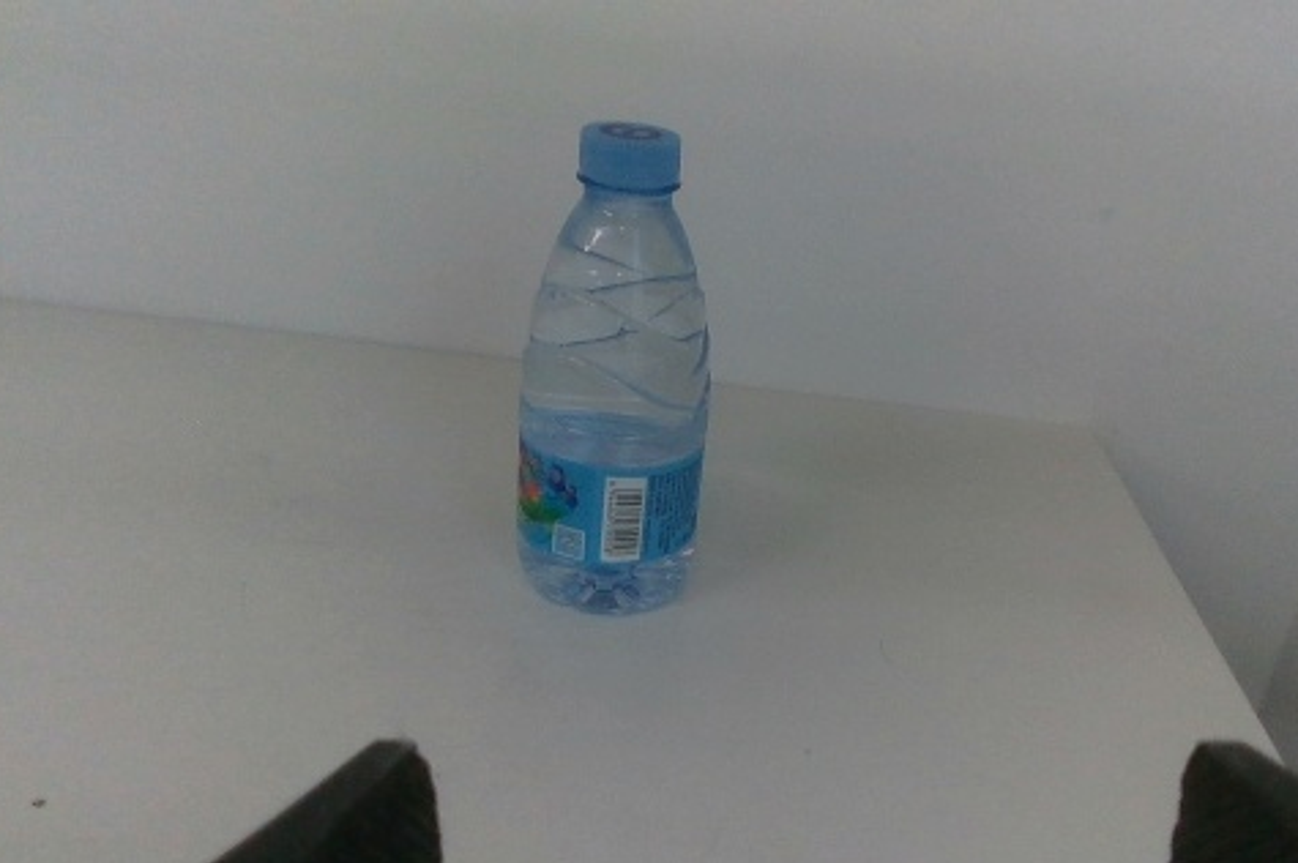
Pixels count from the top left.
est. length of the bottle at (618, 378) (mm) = 171
